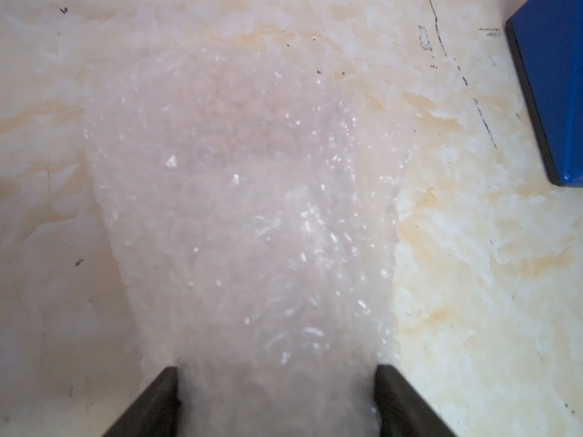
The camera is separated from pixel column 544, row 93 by 24 cm.
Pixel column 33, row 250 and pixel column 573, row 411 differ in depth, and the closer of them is pixel column 33, row 250.
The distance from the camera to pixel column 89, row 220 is 15 cm.
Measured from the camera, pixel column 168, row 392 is 8 cm away.
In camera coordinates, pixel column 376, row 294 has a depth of 18 cm.
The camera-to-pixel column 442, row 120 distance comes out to 22 cm.
